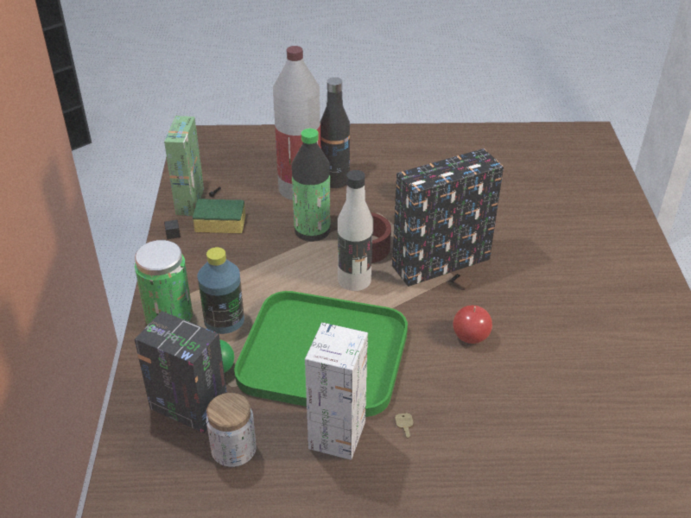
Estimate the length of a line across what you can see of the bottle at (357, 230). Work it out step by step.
Physical span ≈ 5.7 cm
Edge pixels: (338, 230), (371, 230)
Apparent span = 371 - 338 = 33 px
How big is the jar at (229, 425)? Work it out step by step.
Physical span ≈ 10.8 cm
Edge pixels: (226, 393), (235, 466)
Apparent span = sqrt((235 - 226)^2 + (466 - 393)^2) = 74 px
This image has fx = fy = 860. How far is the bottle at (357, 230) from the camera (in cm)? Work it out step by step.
Distance from the camera = focal length * physical span / apparent span = 860 * 5.7 / 33 = 148.5 cm
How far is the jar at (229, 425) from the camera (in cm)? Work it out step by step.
Distance from the camera = focal length * physical span / apparent span = 860 * 10.8 / 74 = 125.5 cm
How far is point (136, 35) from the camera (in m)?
3.838
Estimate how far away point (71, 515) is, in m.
1.968
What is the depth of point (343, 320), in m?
1.480
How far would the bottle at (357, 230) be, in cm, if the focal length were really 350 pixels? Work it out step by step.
Distance from the camera = focal length * physical span / apparent span = 350 * 5.7 / 33 = 60.5 cm
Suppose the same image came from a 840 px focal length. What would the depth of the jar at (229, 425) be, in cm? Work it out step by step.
Distance from the camera = focal length * physical span / apparent span = 840 * 10.8 / 74 = 122.6 cm
